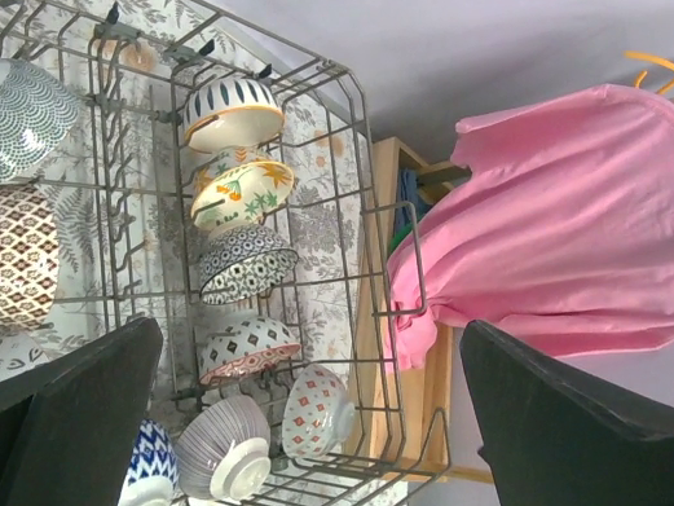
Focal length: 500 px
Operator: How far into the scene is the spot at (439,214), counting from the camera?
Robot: About 0.771 m from the camera.
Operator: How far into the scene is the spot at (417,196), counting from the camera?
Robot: About 0.950 m from the camera.
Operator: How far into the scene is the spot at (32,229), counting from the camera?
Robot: About 0.335 m from the camera.
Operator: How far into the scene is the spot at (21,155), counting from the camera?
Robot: About 0.339 m from the camera.
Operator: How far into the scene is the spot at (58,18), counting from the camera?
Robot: About 0.518 m from the camera.
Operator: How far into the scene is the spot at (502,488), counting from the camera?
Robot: About 0.121 m from the camera.
